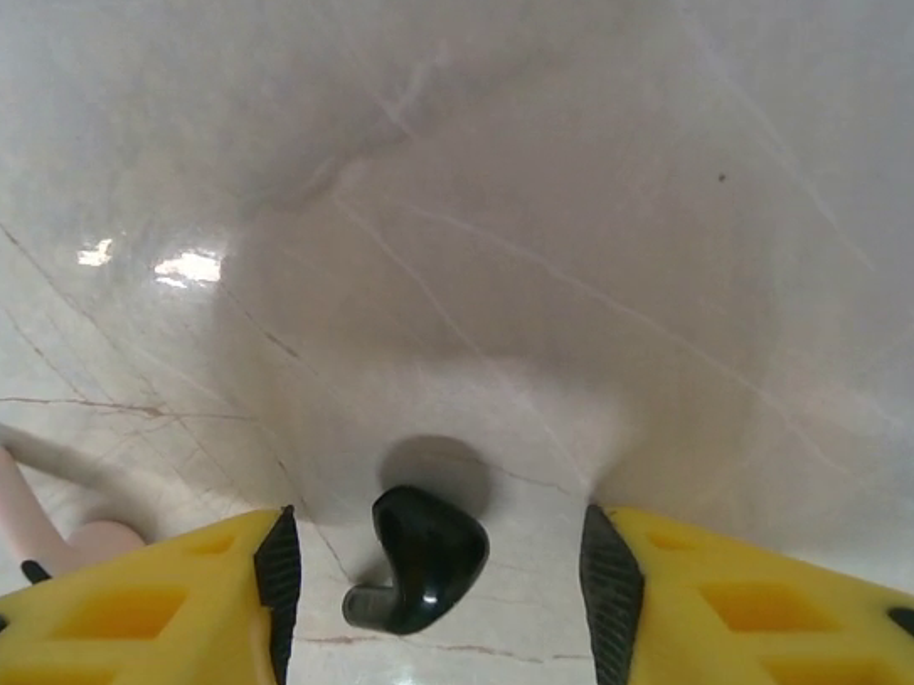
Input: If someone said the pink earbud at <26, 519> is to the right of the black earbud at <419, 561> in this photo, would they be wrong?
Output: yes
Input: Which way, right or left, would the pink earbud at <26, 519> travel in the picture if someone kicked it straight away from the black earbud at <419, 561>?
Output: left
